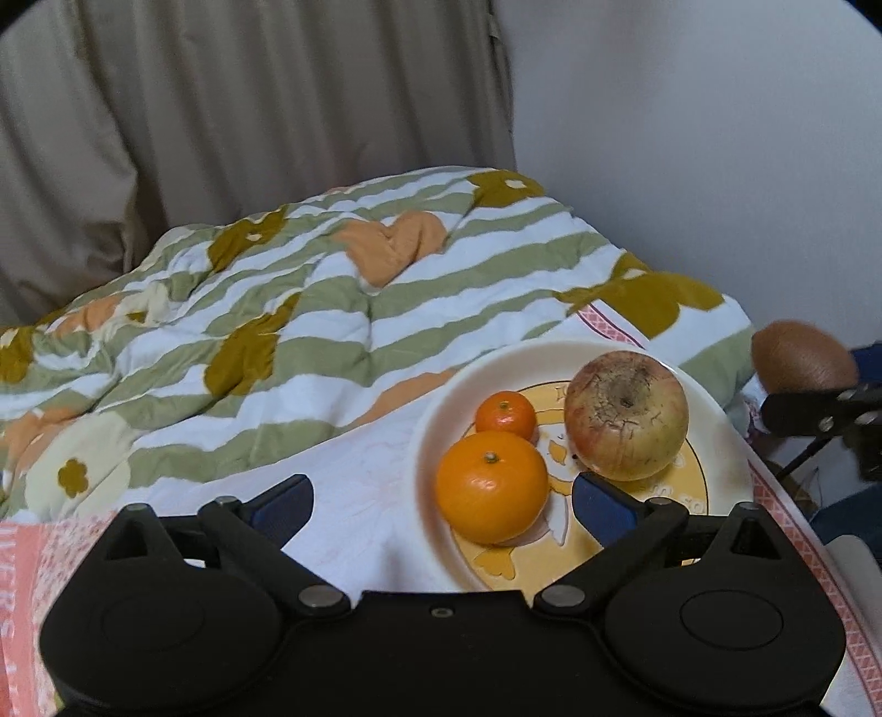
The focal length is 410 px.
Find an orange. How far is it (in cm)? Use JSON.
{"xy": [491, 479], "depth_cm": 19.1}
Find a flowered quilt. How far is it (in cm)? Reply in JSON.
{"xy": [262, 337], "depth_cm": 60.6}
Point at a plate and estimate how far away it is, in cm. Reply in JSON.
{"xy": [709, 476], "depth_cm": 21.5}
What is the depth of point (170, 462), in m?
0.497
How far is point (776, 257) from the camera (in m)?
0.512
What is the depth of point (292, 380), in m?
0.515
